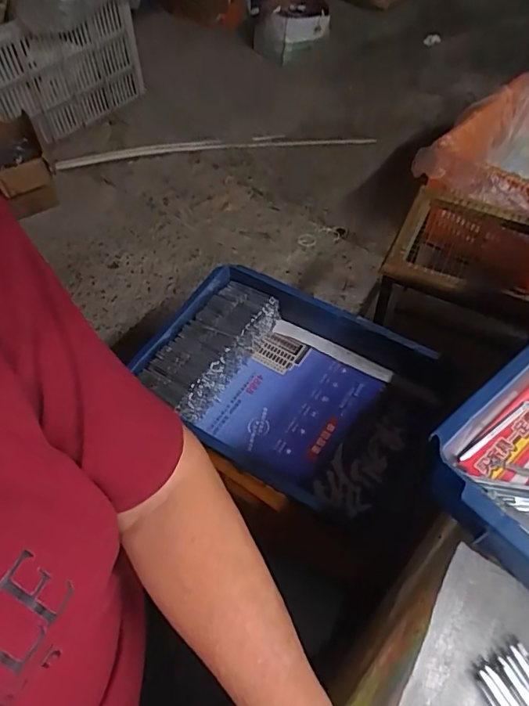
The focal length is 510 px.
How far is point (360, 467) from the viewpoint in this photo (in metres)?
0.714

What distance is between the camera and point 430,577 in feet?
1.305

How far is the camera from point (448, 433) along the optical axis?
36.9 cm

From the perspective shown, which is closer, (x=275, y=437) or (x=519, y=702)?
(x=519, y=702)

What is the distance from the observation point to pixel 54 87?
126.5cm

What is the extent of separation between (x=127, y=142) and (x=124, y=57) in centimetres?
20.6

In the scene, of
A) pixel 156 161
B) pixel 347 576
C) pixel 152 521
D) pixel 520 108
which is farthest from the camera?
pixel 156 161

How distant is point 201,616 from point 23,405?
0.166m

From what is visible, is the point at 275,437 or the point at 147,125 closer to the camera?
the point at 275,437

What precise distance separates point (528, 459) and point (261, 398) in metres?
0.419

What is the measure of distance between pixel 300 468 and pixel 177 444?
42.2 centimetres

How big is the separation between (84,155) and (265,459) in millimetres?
1103

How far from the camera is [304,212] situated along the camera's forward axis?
1297 millimetres

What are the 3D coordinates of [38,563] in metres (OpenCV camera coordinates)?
(-0.100, 0.094, 0.227)

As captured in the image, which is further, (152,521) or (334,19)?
(334,19)

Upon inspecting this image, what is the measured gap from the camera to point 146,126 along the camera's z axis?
4.713ft

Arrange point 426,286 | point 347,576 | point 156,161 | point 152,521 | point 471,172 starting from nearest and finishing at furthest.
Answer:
point 152,521 → point 347,576 → point 426,286 → point 471,172 → point 156,161

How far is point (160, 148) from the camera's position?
1.370 metres

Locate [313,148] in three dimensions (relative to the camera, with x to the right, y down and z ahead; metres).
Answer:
(0.139, -0.580, 1.448)

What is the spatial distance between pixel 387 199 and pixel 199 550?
1.118 meters

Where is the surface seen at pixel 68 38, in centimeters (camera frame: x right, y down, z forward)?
(-46.2, -74.0, 120.2)

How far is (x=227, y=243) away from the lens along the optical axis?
4.159ft

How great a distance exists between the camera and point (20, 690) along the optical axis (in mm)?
233
